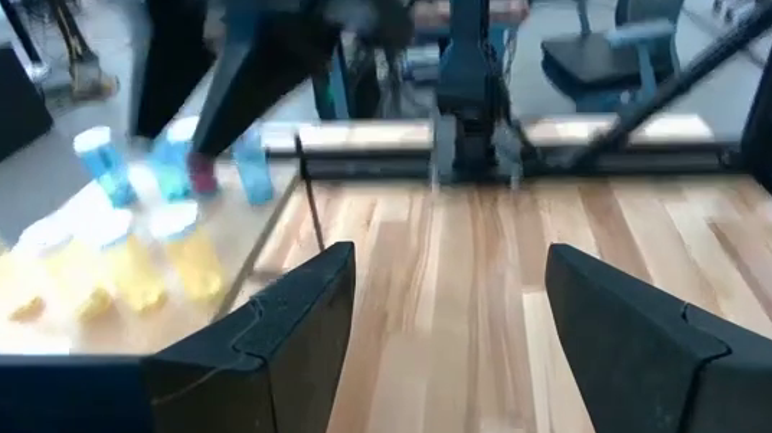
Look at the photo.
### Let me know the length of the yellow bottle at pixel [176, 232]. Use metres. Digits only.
0.064

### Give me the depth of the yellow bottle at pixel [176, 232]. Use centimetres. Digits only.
27.4

